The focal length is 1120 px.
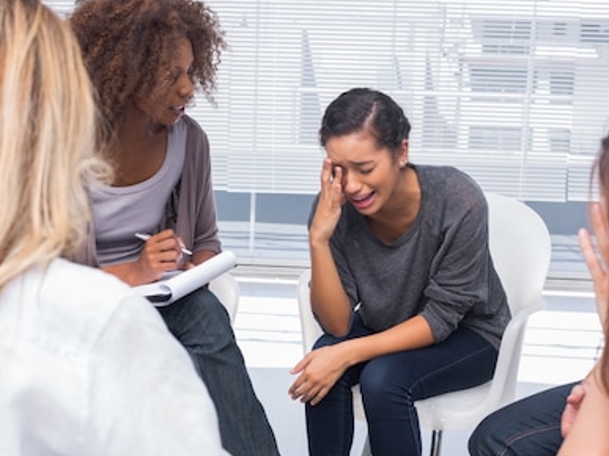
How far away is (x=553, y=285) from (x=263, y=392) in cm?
193

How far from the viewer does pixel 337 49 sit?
482 cm

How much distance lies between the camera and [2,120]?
103 cm

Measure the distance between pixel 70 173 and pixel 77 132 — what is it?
0.14ft

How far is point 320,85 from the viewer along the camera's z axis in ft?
15.8

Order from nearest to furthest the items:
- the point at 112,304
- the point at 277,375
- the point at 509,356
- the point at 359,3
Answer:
the point at 112,304 < the point at 509,356 < the point at 277,375 < the point at 359,3

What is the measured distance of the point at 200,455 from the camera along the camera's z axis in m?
1.04

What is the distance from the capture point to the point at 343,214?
2513mm

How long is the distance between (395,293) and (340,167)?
30 centimetres

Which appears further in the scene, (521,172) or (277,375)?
(521,172)

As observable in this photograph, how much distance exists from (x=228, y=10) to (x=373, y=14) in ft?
2.03

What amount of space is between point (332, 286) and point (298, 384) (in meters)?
0.23

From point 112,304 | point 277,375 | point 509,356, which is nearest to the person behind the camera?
point 112,304

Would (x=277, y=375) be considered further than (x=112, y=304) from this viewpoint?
Yes

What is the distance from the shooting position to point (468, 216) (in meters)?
2.40

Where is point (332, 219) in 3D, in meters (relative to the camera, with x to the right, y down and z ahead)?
(0.06, -0.02, 2.41)

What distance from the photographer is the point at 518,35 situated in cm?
484

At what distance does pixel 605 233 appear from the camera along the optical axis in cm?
122

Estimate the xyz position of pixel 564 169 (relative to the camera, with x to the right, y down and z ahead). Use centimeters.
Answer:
(113, -26, 489)

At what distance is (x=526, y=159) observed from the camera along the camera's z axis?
4.88 metres

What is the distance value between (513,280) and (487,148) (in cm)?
234

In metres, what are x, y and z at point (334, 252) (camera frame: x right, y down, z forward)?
(0.07, 0.05, 2.50)

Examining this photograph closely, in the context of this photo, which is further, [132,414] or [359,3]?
[359,3]
